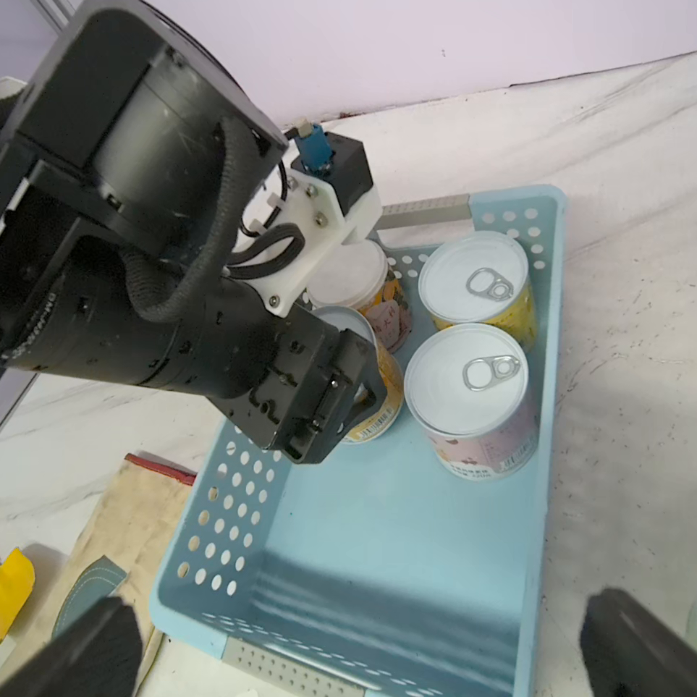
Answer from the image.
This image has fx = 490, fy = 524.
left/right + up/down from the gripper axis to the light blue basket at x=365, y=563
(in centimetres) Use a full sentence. The sideways and vertical offset from the gripper's axis to the light blue basket at x=365, y=563 is 0.5 centimetres to the right and 18.1 centimetres down.
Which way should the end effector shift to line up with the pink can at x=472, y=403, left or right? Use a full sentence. Horizontally, the pink can at x=472, y=403 is offset from the gripper to the right.
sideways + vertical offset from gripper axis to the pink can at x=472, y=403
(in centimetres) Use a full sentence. The sideways and vertical offset from the gripper's axis to the pink can at x=472, y=403 is 6.6 centimetres to the right and 7.0 centimetres down.
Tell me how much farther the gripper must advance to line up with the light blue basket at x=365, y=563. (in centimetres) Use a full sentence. The fingertips would come level with the light blue basket at x=365, y=563 after a forward move of 16.6 centimetres.
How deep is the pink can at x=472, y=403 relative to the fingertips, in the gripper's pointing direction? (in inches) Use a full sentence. In the gripper's forward direction, the gap from the tips to the pink can at x=472, y=403 measures 7.0 inches.
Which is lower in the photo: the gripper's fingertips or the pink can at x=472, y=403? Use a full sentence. In the photo, the gripper's fingertips appear lower than the pink can at x=472, y=403.
